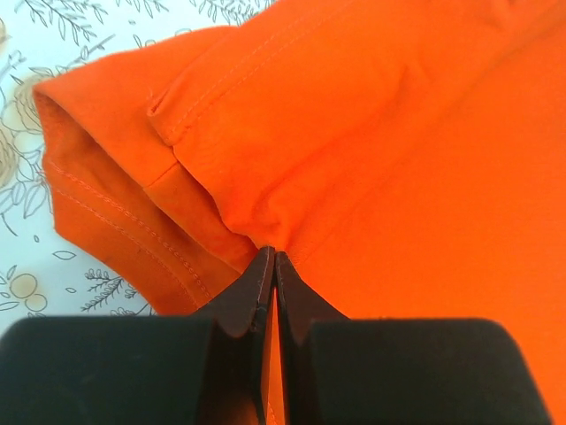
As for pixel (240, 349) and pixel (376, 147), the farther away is pixel (376, 147).
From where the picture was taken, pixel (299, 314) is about 7.9 cm away.
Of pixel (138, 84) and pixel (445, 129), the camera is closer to pixel (138, 84).
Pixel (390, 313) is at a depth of 18.7 cm.
